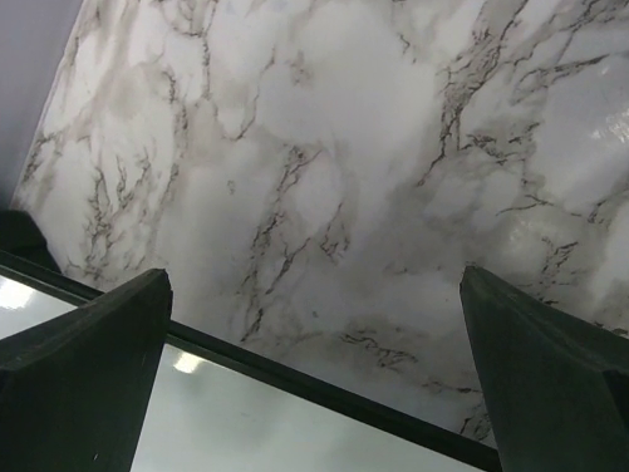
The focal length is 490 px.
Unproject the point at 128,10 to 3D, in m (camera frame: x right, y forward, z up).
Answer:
(-0.114, 0.299, 0.138)

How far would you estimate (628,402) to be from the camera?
0.210 ft

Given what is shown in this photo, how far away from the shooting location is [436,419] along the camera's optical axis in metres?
0.23

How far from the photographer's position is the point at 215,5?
258 mm

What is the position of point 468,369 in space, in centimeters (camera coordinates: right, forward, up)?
(6.8, 21.7, -5.9)

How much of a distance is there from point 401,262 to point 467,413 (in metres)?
0.07

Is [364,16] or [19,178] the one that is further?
[19,178]

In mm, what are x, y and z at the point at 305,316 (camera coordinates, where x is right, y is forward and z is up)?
(-4, 267, -43)

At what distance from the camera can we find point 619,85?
0.526 feet

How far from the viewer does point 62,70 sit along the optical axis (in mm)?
355

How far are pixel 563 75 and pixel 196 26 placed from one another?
192mm

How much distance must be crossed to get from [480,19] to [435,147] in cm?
5.2

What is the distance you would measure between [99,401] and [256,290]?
7.15 inches

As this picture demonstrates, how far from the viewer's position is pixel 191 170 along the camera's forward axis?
29.6 centimetres

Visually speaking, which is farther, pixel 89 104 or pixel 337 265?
pixel 89 104

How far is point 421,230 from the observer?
0.22 metres

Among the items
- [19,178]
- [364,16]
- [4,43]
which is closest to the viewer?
[364,16]

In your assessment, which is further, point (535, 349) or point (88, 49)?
point (88, 49)

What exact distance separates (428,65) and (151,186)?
0.657 feet

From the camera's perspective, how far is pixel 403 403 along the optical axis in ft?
0.80

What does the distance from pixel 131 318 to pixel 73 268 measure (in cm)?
32.2

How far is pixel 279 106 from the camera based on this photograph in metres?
0.25

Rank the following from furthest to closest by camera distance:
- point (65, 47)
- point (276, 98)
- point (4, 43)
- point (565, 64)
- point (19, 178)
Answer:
point (19, 178) → point (65, 47) → point (4, 43) → point (276, 98) → point (565, 64)
